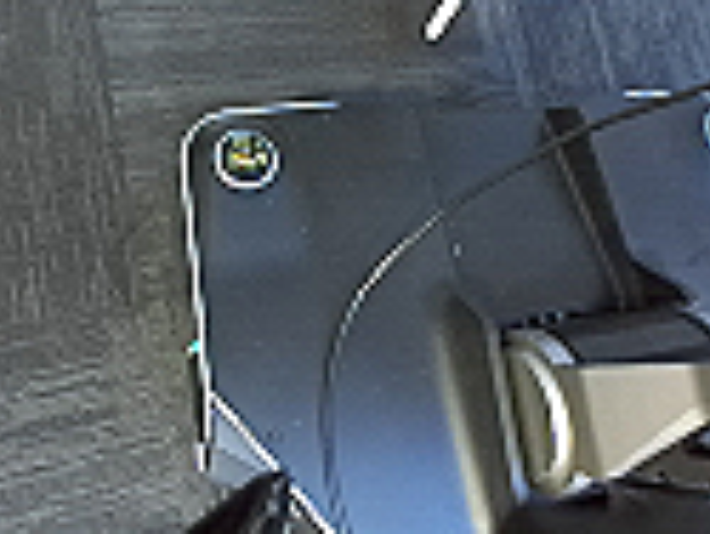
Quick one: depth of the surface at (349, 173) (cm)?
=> 46.6 cm.
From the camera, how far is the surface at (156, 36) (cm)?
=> 72.3 cm.
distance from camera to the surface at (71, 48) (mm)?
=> 691 mm.
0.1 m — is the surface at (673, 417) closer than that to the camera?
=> No.
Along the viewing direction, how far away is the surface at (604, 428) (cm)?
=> 32.5 cm.
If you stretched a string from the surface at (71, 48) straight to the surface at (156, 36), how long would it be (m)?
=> 0.112 m.
